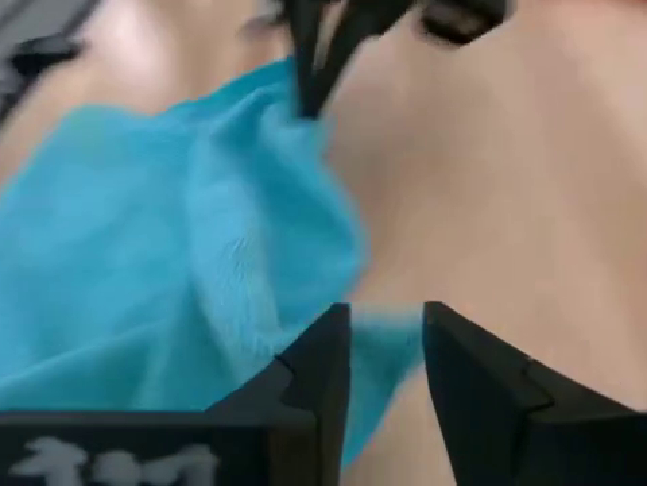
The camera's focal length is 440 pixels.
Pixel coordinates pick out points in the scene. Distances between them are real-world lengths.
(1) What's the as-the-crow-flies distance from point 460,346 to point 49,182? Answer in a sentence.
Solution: The segment joining point 460,346 and point 49,182 has a length of 0.281 metres.
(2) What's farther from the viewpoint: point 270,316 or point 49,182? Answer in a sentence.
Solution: Measured from the camera, the farther of point 270,316 and point 49,182 is point 49,182.
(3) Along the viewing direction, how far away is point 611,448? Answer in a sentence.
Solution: The depth at point 611,448 is 0.040 metres.
